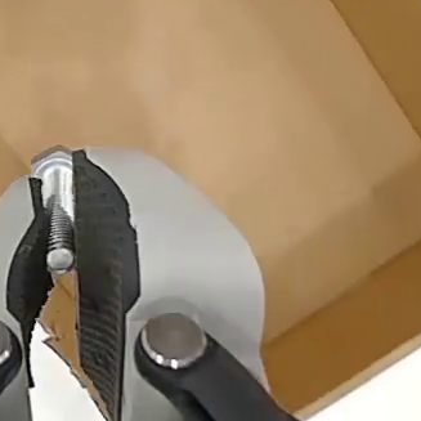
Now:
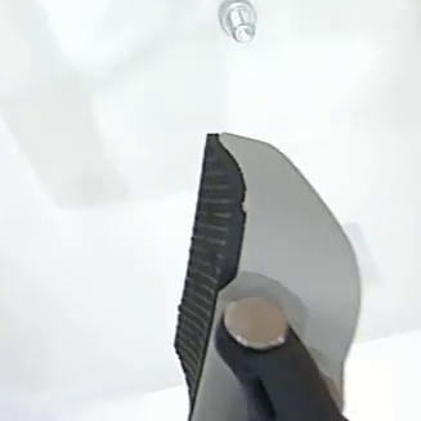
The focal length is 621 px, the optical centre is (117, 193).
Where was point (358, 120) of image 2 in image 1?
out of view
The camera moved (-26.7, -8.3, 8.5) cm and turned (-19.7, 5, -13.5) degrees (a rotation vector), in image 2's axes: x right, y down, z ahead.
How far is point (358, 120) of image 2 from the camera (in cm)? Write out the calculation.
Same point in image 1: out of view, so can't triangulate
Depth by eye ≈ 24.3 cm
